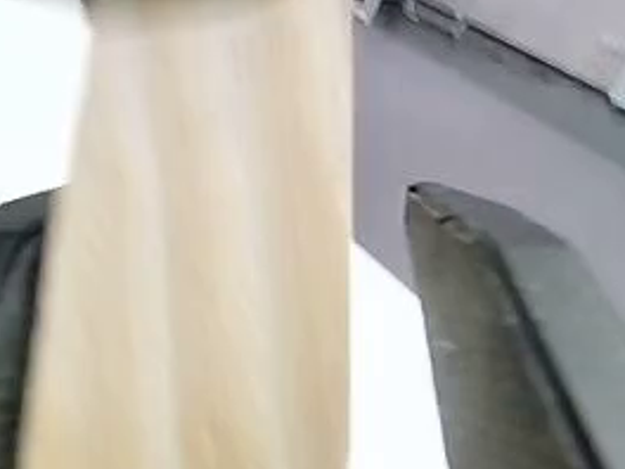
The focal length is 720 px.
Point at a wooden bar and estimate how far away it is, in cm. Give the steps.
Pixel: (200, 325)
Opposite edges: (40, 289), (348, 291)
Apparent span = sqrt((348 - 40)^2 + (291 - 289)^2) = 308 px
True span: about 3.1 cm
Depth = focal length * true span / apparent span = 720 * 3.1 / 308 = 7.2 cm
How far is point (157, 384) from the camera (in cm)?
7.1
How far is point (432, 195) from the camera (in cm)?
8.9
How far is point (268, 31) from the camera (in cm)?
8.0
